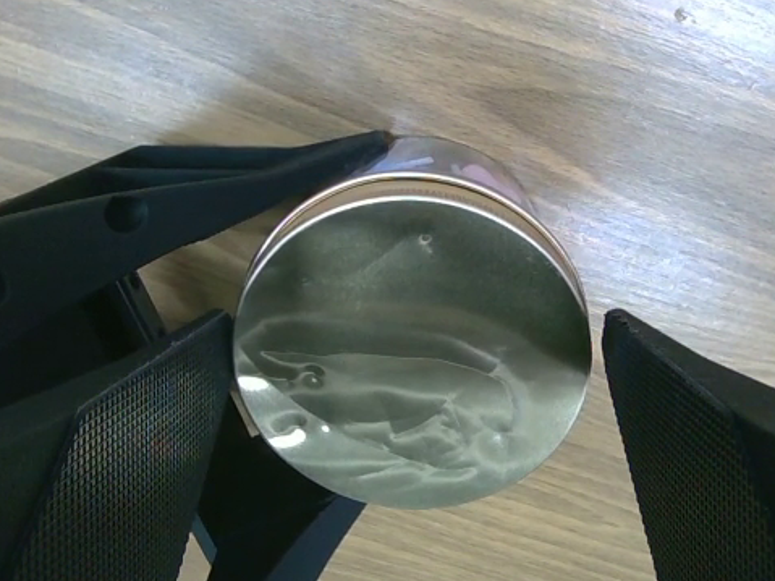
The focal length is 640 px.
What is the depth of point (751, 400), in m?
0.090
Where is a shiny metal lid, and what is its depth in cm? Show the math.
Pixel: (411, 330)
Endpoints: (235, 344), (589, 344)
Size in the image = 589 − 235 = 354 px
Physical size ≈ 7.9 cm
Depth = focal length × physical size ÷ size in the image = 640 × 7.9 ÷ 354 = 14.3 cm
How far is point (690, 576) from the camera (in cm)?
9.8
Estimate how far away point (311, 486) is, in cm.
17.8
